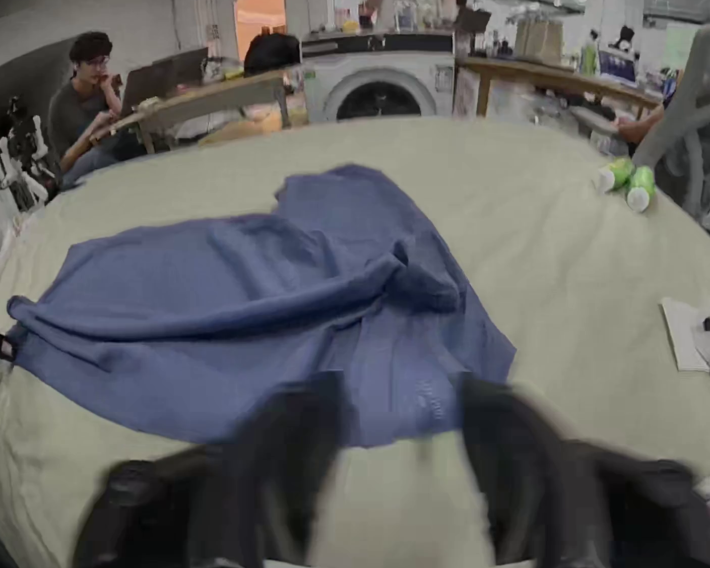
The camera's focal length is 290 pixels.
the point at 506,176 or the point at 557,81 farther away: The point at 557,81.
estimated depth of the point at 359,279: 219 mm.
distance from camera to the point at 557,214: 302 mm.
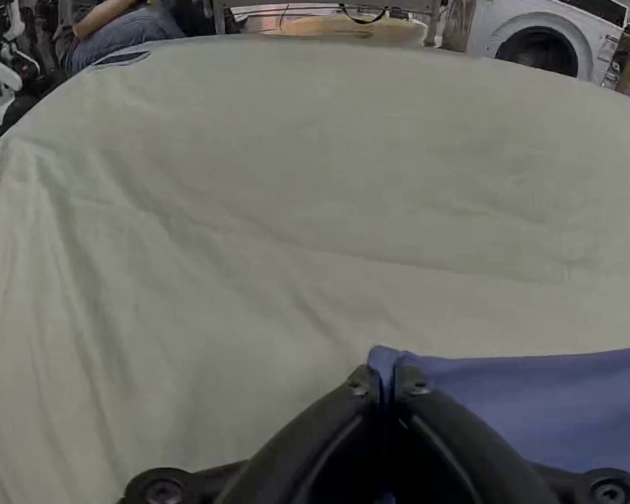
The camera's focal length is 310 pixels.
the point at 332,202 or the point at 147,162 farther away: The point at 147,162.
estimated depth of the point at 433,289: 198 mm.
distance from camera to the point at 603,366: 124 mm.
